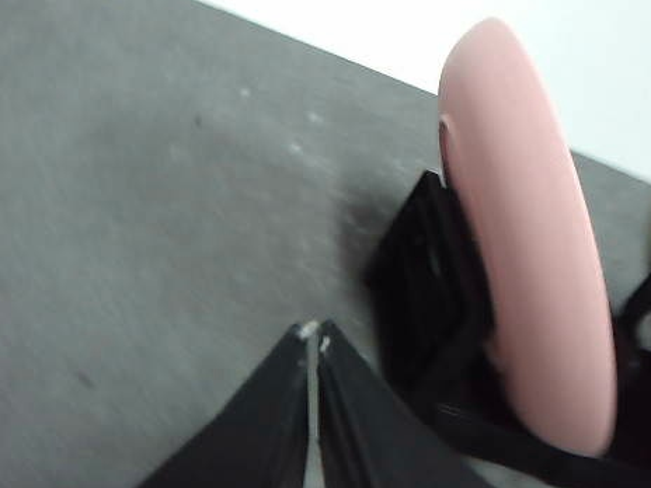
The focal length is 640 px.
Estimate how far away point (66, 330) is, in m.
0.265
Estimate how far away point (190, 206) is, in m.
0.371
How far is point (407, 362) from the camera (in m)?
0.296
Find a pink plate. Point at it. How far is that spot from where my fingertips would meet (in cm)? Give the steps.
Where the fingertips would meet: pixel (318, 343), depth ≈ 12.3 cm
Pink plate: pixel (504, 150), depth ≈ 22.9 cm
Forward = object depth - fingertip depth = 22.9 - 12.3 = 10.6 cm
Right of the fingertips ≈ 6.7 cm
Down from the fingertips ≈ -4.4 cm
Straight-line distance = sqrt(forward^2 + right^2 + down^2) = sqrt(10.6^2 + 6.7^2 + (-4.4)^2) = 13.3 cm
